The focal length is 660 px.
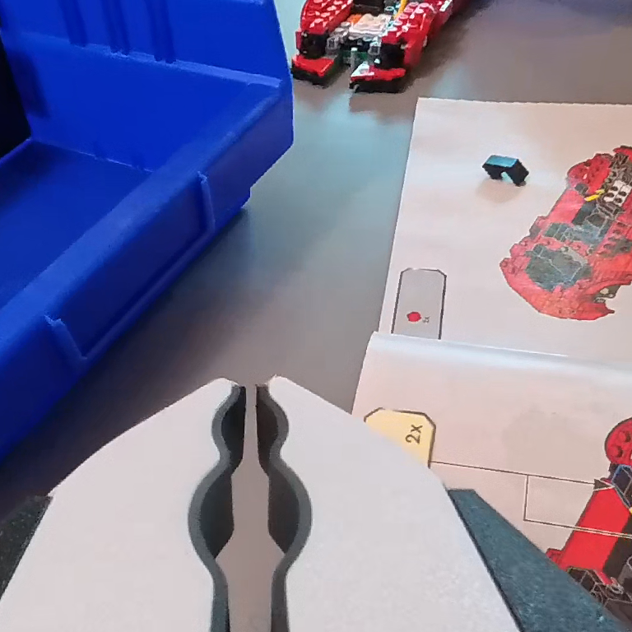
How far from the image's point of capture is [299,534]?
89mm

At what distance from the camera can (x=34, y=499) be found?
0.290ft

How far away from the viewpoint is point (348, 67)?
394 mm

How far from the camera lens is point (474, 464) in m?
0.177

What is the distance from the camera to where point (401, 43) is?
1.212ft

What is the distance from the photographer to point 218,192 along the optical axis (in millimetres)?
244

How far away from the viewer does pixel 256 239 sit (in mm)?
286

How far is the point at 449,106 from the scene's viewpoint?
1.168ft

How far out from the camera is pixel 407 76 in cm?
38.1
